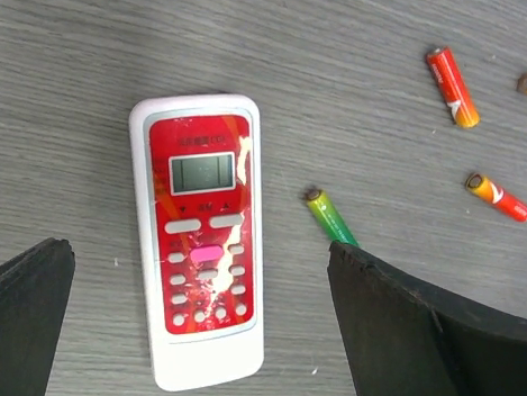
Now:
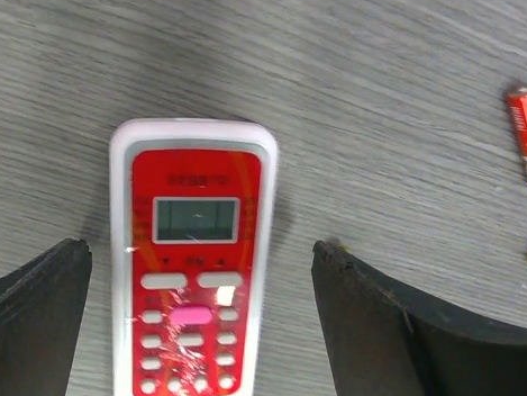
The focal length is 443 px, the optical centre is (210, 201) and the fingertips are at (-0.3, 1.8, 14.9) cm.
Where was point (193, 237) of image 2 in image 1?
[202, 187]
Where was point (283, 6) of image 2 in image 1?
[248, 3]
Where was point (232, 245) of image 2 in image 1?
[232, 191]
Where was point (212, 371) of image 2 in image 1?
[229, 301]
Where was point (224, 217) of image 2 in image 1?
[224, 169]
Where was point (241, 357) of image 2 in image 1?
[250, 285]
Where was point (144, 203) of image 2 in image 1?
[161, 162]
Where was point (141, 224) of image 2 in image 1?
[160, 180]
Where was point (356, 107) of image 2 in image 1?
[314, 76]
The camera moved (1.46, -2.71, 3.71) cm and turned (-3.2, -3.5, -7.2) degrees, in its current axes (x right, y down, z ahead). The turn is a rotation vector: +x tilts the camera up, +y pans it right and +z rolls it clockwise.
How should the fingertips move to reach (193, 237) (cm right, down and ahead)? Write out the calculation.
In image 1: (202, 187)
Lens distortion: small
Without the rotation = (202, 187) rotated by (3.2, 3.5, 7.2) degrees = (232, 163)
Parallax in y = 163 - 237 = -74 px
Pixels from centre = 163 - 201 = -38 px
Depth = (focal length * move down - pixels from centre * move ahead) / parallax = (443 * (-2.71) - (-38) * 3.71) / (-74) = (-1200.53 - (-140.98)) / (-74) = -1059.55 / (-74) = 14.3 cm
Right of the camera = (x - centre x) * depth / focal length = (193 - 210) * 14.3 / 443 = -0.5 cm
Down from the camera = (y - centre y) * depth / focal length = (237 - 201) * 14.3 / 443 = 1.2 cm
From the fingertips = (right, down, depth) - fingertips = (-0.5, 1.2, 14.3) - (-0.3, 1.8, 14.9) = (-0.2, -0.6, -0.6) cm
Would the fingertips close on that exact spot? yes
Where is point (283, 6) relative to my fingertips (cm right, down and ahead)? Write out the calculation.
In image 1: (248, 3)
Lens distortion: small
Without the rotation = (248, 3) rotated by (3.2, 3.5, 7.2) degrees = (304, -21)
Parallax in y = -21 - 6 = -27 px
Pixels from centre = -21 - 201 = -222 px
Depth = (focal length * move down - pixels from centre * move ahead) / parallax = (443 * (-2.71) - (-222) * 3.71) / (-27) = (-1200.53 - (-823.62)) / (-27) = -376.91 / (-27) = 14.0 cm
Right of the camera = (x - centre x) * depth / focal length = (283 - 210) * 14.0 / 443 = 2.3 cm
Down from the camera = (y - centre y) * depth / focal length = (6 - 201) * 14.0 / 443 = -6.2 cm
From the fingertips = (right, down, depth) - fingertips = (2.3, -6.2, 14.0) - (-0.3, 1.8, 14.9) = (2.6, -8.0, -0.9) cm
Would the fingertips close on that exact spot? no
